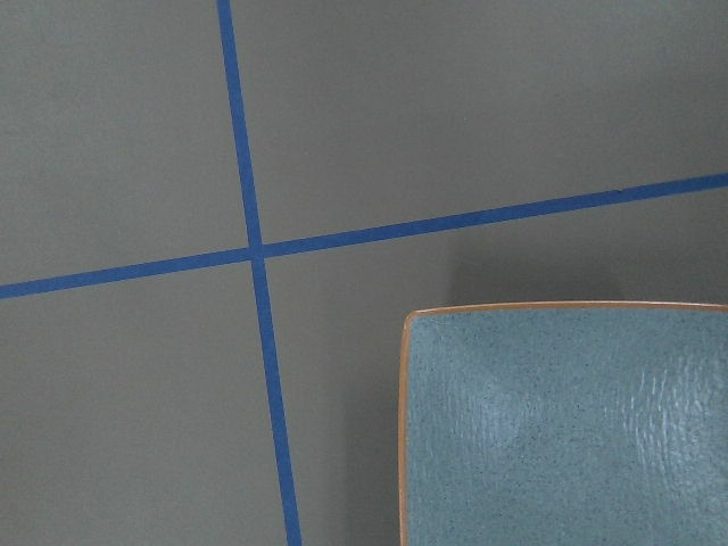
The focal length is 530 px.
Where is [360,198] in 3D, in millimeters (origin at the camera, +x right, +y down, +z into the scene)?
(-3, -57, 394)

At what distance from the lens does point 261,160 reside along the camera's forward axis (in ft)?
1.312

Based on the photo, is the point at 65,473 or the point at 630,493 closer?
the point at 630,493

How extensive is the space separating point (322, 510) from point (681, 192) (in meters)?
0.347

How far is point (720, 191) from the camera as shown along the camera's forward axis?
1.254 ft

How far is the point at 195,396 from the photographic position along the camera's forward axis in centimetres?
39.0

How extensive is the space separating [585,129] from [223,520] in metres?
0.391

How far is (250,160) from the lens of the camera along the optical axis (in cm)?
40.1

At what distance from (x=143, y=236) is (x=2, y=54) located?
190mm

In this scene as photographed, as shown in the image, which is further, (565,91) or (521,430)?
(565,91)

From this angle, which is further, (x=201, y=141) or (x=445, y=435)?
(x=201, y=141)

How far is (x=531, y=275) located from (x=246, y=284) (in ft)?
0.690

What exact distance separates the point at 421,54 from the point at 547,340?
233mm

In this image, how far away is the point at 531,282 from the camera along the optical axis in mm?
384

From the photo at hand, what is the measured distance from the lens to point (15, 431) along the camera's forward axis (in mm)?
394

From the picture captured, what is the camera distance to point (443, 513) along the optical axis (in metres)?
0.317

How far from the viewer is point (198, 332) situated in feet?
1.289

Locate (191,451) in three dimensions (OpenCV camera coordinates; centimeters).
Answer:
(-12.7, 12.9, 38.8)

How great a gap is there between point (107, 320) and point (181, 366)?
2.63 inches

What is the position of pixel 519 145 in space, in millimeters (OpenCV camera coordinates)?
(115, -97, 392)

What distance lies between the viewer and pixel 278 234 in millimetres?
395
